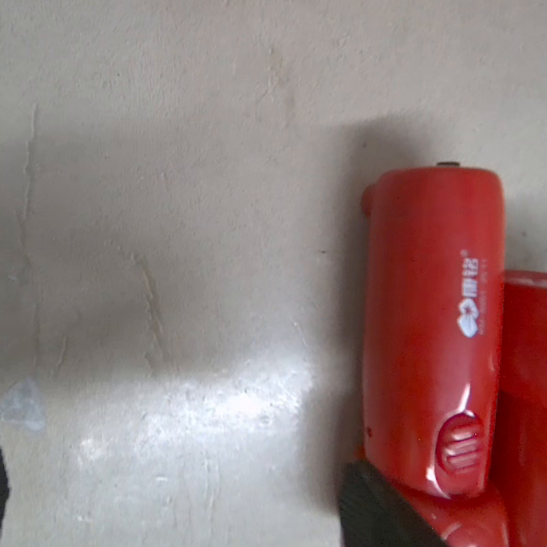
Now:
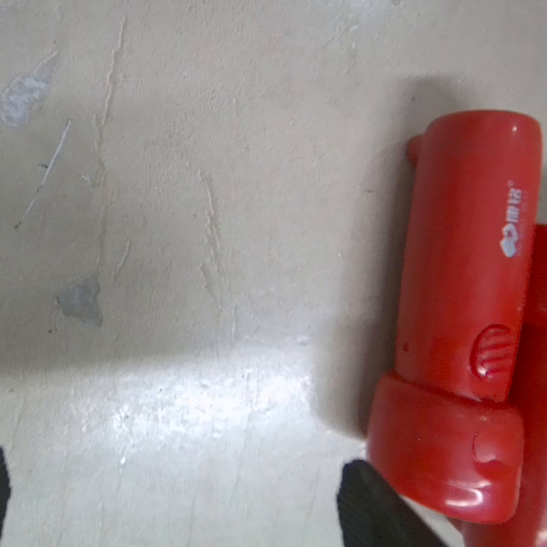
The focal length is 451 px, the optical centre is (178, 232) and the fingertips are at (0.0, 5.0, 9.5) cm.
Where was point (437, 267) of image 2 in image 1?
[393, 347]
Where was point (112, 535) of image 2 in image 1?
out of view
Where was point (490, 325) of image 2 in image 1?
[454, 415]
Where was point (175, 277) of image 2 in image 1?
[118, 368]
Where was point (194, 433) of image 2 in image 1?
[156, 527]
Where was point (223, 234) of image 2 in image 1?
[165, 317]
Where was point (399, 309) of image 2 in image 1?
[363, 384]
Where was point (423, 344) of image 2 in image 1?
[386, 433]
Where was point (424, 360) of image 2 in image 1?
[388, 451]
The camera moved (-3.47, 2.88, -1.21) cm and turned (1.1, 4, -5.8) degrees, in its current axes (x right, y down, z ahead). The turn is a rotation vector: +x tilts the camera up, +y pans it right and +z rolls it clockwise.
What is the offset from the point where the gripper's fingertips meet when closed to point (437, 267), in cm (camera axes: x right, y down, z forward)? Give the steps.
Match in image 1: (393, 347)
Lens distortion: small
Corrected for the turn = (393, 347) rotated by (-1.1, -4, 5.8) degrees = (344, 372)
Parallax in y = 372 - 267 = 105 px
Pixels from centre = 372 - 232 = 140 px
Depth = (focal length · move down - pixels from centre · move ahead) / parallax = (451 · 2.88 - 140 · (-1.21)) / 105 = (1298.88 - (-169.4)) / 105 = 1468.28 / 105 = 14.0 cm
Right of the camera = (x - centre x) · depth / focal length = (437 - 178) · 14.0 / 451 = 8.0 cm
Down from the camera = (y - centre y) · depth / focal length = (267 - 232) · 14.0 / 451 = 1.1 cm
From the fingertips = (right, down, depth) - fingertips = (8.0, 1.1, 14.0) - (0.0, 5.0, 9.5) = (8.0, -3.9, 4.5) cm
If I closed now, would that point be between the fingertips? no
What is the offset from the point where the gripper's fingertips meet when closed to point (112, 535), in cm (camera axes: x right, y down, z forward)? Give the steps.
Match in image 1: out of view, so can't triangulate
Depth by eye ≈ 16.3 cm
Right of the camera ≈ -2.4 cm
Down from the camera ≈ 10.3 cm
From the fingertips = (right, down, depth) - fingertips = (-2.4, 10.3, 16.3) - (0.0, 5.0, 9.5) = (-2.4, 5.3, 6.8) cm
If I closed now, would that point be between the fingertips? no
